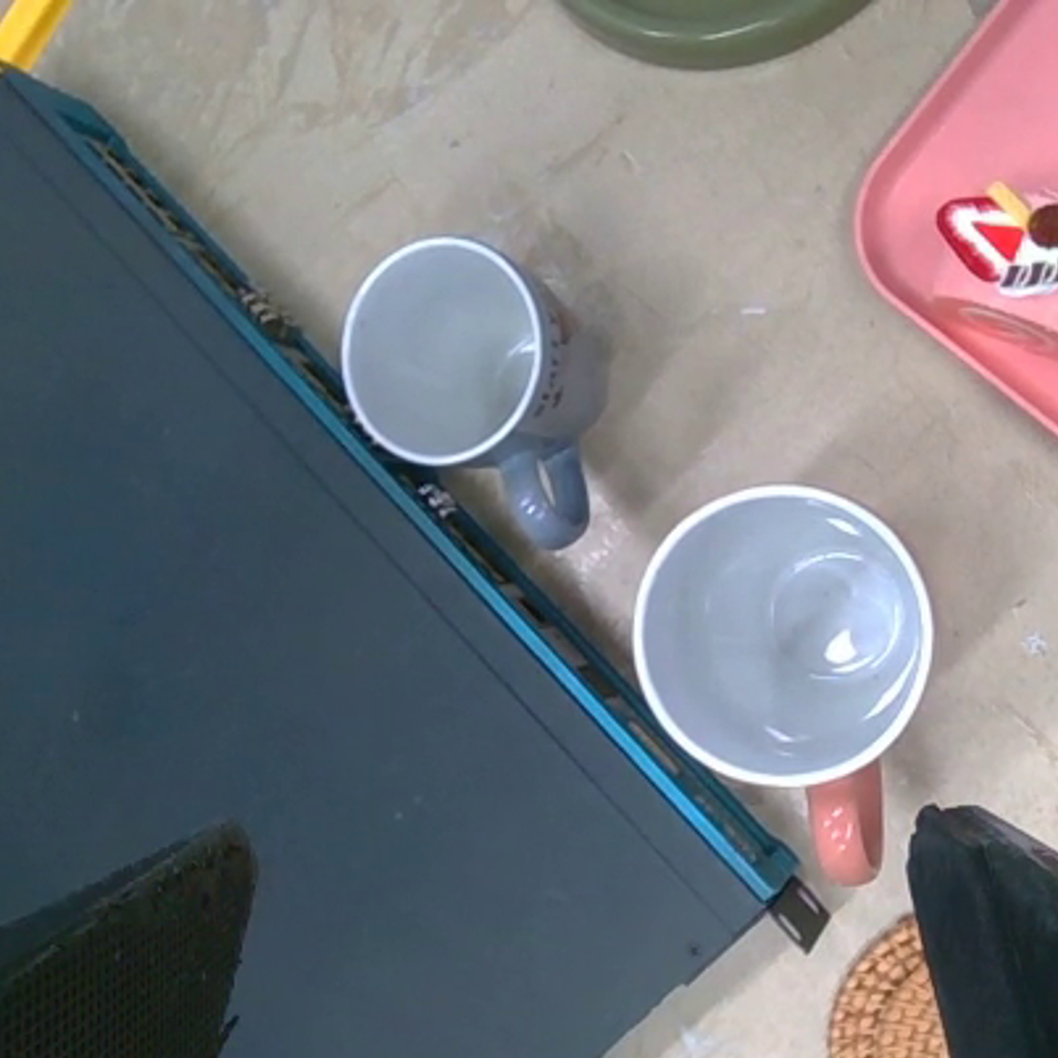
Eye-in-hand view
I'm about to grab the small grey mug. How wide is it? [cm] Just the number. 8.1
